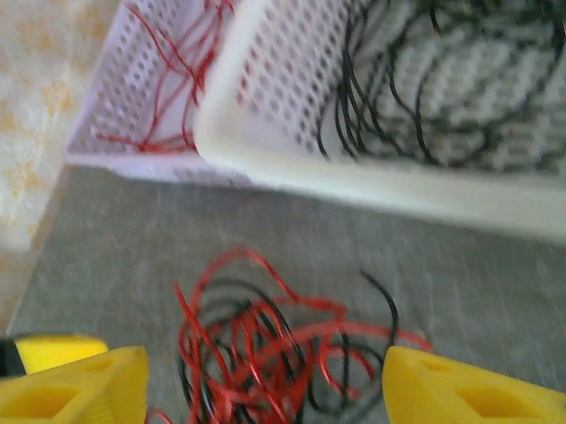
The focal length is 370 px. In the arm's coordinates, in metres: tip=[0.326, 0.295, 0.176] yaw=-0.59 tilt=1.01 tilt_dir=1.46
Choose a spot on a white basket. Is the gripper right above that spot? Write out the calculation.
White basket: pixel (275, 75)
Where the gripper would land: (428, 372)
Gap right in the picture ≈ -0.052 m
Gap up in the picture ≈ 0.191 m
Picture right, in the arm's axes = (cos(yaw), sin(yaw)) = (cos(-0.59), sin(-0.59)) = (0.831, -0.556)
Picture up, in the arm's axes = (-sin(yaw), cos(yaw)) = (0.556, 0.831)
Move = gap right * picture right + gap up * picture up = -0.052 * (0.831, -0.556) + 0.191 * (0.556, 0.831) = (0.063, 0.188) m
Target = tip + move = (0.326, 0.295) + (0.063, 0.188) = (0.389, 0.483) m
Distance to move = sqrt(0.063^2 + 0.188^2) = 0.198 m
Lined up (within 0.02 m)? 0.198 >= 0.02, so no
